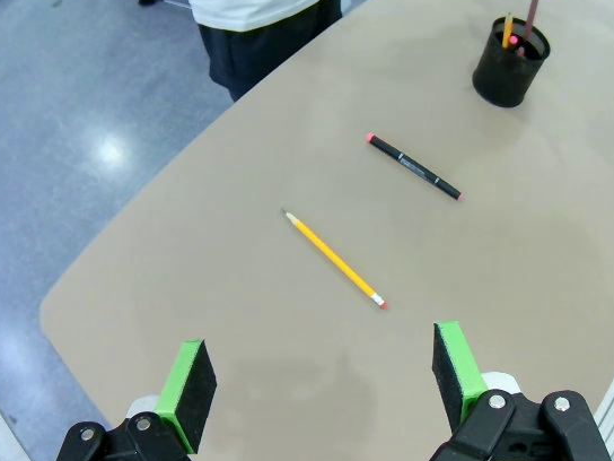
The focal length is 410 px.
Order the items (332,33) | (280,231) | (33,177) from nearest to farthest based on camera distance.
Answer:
(280,231)
(332,33)
(33,177)

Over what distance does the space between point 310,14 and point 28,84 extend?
195.7 centimetres

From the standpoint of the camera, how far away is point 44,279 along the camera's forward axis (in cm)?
146.8

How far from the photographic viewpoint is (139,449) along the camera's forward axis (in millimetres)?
84

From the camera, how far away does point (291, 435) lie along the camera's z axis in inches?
15.23

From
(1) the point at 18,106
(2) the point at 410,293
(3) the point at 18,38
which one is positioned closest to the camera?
(2) the point at 410,293

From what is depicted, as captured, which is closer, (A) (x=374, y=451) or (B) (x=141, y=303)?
(A) (x=374, y=451)

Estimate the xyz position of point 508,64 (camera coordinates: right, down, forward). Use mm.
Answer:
(248, -204, 436)

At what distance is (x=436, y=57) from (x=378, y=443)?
1.687 feet

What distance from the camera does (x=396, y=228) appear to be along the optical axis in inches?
18.02

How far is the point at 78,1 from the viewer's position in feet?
6.807

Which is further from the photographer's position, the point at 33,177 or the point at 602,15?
the point at 33,177

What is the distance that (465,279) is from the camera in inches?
17.01

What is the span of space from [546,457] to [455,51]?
591mm

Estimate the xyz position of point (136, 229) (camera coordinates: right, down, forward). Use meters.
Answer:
(-0.211, 0.000, 0.476)

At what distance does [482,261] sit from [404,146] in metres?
0.170

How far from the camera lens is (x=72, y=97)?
1772mm

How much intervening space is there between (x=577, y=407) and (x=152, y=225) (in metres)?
0.474

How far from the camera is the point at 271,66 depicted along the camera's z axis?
2.824ft

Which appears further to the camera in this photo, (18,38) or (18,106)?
(18,38)

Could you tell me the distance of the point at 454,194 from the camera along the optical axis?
18.15 inches

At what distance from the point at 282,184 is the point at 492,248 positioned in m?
0.259

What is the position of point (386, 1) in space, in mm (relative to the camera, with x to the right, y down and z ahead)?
(128, -374, 590)
